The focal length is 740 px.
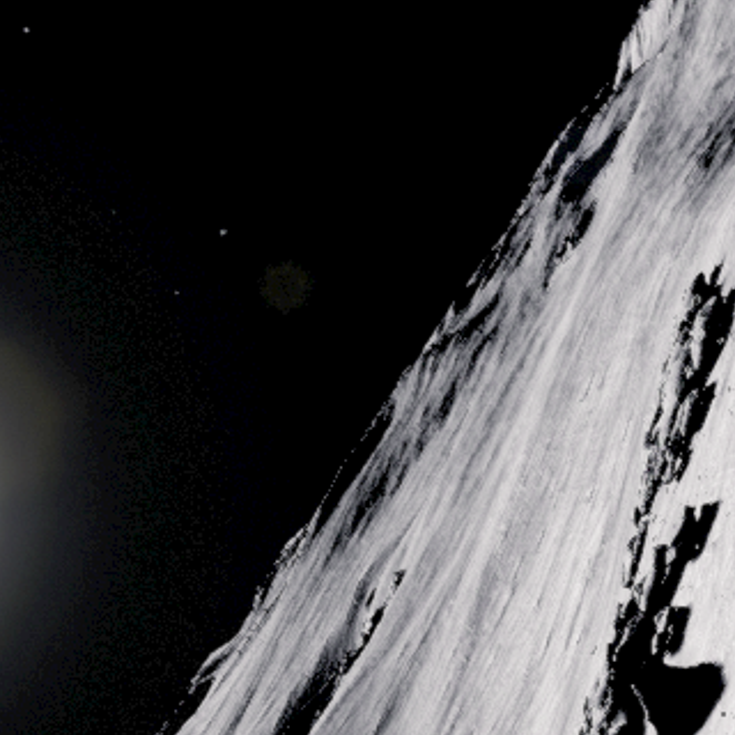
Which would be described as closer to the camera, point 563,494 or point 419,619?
point 563,494

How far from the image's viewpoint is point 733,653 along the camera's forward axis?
593 centimetres

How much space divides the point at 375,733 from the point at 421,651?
5.88 m

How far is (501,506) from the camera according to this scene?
5208 cm

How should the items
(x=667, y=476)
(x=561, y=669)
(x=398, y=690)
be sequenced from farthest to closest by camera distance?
(x=398, y=690)
(x=561, y=669)
(x=667, y=476)

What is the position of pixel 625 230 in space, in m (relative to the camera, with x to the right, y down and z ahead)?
(24.20, -12.95, 65.18)

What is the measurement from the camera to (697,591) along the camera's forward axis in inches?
319

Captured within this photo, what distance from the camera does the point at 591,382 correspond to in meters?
38.8

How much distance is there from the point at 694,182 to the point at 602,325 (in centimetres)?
992

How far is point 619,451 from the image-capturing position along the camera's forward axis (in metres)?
27.1

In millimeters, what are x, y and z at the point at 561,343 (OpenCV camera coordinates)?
(18168, -2756, 66976)

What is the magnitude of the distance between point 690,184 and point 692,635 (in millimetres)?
39782

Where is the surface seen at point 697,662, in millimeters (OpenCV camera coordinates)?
(3010, 2546, 7030)

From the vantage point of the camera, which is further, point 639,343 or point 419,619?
point 419,619

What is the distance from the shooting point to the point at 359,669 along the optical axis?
3185 inches

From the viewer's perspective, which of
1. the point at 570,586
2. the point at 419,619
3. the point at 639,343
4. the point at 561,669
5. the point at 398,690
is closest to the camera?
the point at 561,669

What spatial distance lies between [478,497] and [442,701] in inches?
1478

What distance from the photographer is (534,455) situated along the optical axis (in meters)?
47.2

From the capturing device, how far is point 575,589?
1019 inches

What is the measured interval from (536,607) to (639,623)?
73.3 ft

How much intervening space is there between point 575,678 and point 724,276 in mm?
11611

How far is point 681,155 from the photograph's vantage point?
2467 inches

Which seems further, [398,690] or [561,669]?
[398,690]
